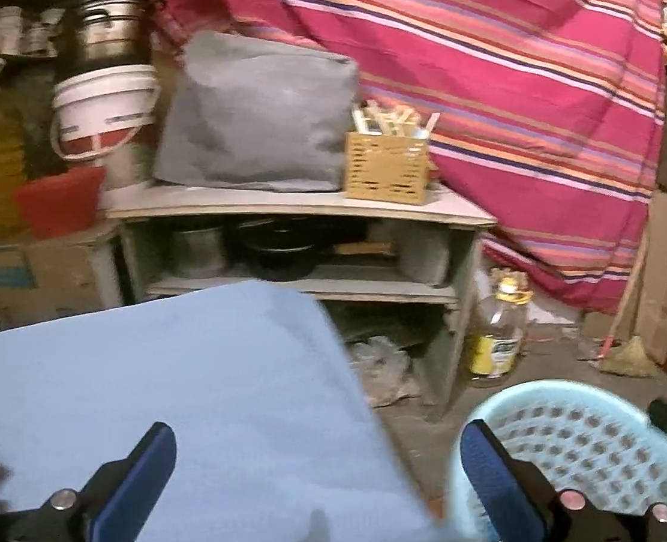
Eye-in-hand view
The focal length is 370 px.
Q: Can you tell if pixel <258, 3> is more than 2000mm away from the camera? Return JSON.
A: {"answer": false}
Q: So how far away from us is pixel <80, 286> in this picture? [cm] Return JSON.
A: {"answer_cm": 58.9}
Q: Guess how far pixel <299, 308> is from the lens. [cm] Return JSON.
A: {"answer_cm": 46.9}
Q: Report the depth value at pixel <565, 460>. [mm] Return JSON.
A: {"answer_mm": 303}
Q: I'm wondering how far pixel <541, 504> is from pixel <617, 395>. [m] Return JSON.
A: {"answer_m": 1.415}
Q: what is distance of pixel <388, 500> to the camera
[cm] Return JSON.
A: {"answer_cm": 20.7}
